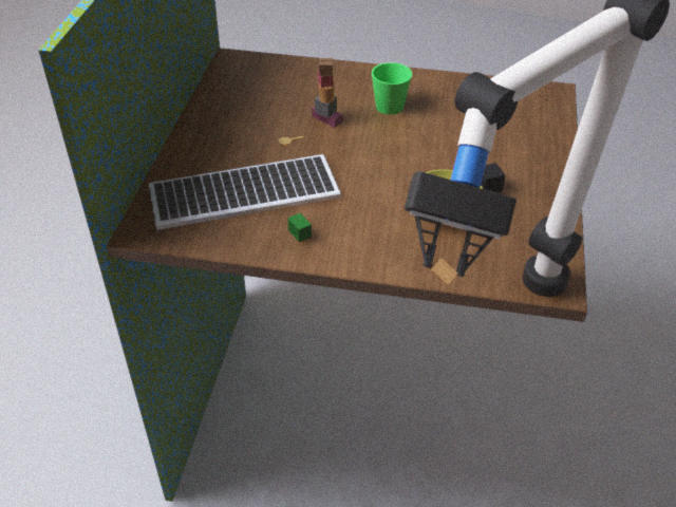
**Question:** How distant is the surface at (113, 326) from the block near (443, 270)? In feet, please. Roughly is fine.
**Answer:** They're about 6 feet apart.

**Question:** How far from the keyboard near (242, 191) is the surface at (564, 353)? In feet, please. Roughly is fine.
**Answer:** Roughly 4 feet in a straight line.

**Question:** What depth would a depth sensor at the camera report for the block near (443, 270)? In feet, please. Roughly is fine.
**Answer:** About 4 feet.

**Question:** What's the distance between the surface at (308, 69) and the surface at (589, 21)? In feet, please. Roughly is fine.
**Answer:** roughly 3 feet

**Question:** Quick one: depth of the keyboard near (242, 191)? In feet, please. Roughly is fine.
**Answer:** Estimated at 5 feet.

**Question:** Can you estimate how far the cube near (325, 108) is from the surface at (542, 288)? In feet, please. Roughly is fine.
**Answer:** Roughly 2 feet in a straight line.

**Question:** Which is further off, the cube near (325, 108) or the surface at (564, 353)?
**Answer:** That would be the surface at (564, 353).

